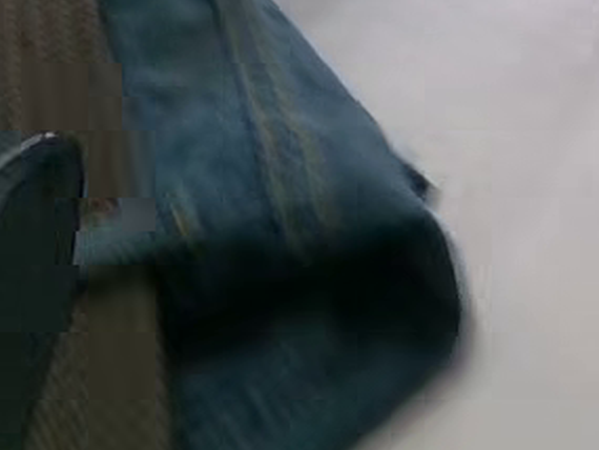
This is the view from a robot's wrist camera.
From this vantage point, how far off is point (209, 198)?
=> 18.1 cm
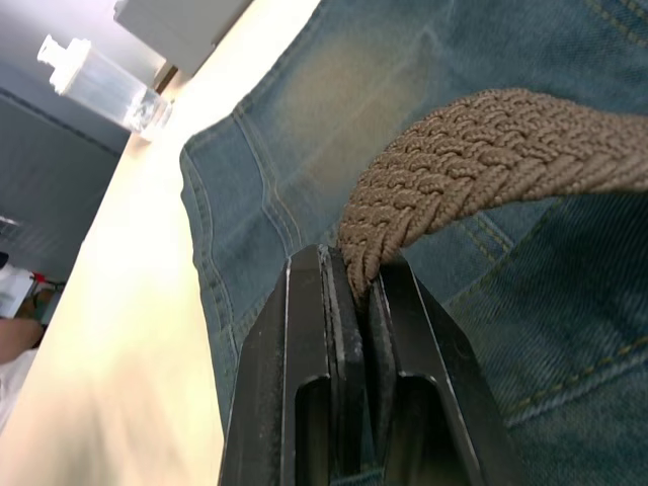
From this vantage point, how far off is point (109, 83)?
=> 54.9 cm
